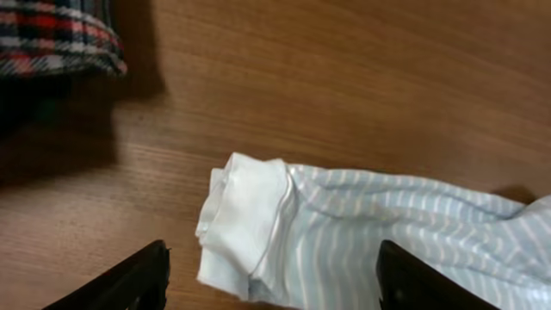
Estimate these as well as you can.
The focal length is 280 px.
Would a person facing the camera need to reach to their right to get the cloth seen at <58, 35>?
Answer:
Yes
In a 1x2 grid whose cells are indexed by increasing x, which cell contains the cloth seen at <58, 35>, column 0 or column 1?
Answer:
Column 0
